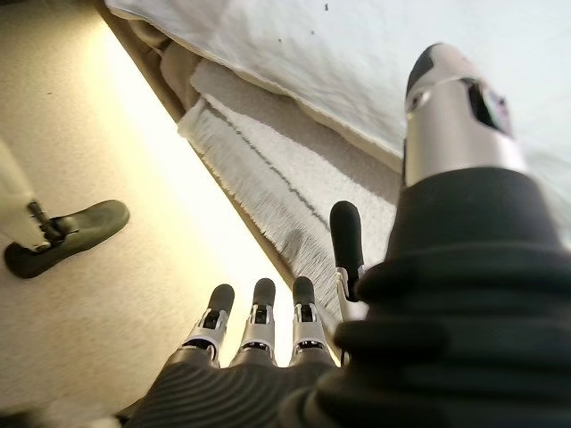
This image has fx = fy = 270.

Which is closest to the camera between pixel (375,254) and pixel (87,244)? pixel (375,254)
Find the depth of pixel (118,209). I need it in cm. 49.3 cm
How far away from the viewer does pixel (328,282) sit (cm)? 26.3 cm
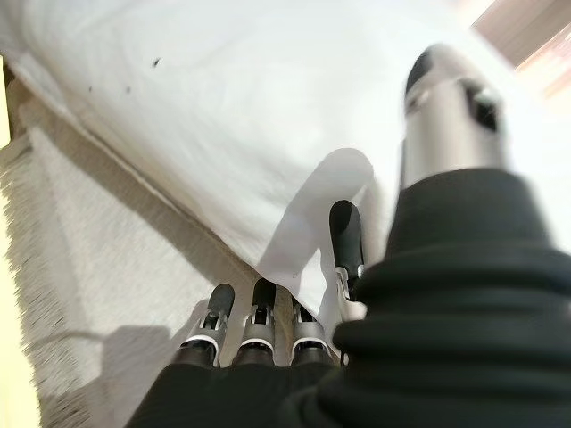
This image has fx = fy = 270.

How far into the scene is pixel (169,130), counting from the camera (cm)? 14.2 cm
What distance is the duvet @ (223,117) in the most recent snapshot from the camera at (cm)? 13.6 cm
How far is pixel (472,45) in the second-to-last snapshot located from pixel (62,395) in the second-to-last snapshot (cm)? 59.3 cm
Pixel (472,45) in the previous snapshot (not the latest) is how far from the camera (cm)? 18.0 cm
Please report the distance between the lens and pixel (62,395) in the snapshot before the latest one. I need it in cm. 37.4 cm
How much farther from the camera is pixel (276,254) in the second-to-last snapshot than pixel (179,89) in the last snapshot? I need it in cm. 16.0 cm
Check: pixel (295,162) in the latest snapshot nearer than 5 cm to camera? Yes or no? no
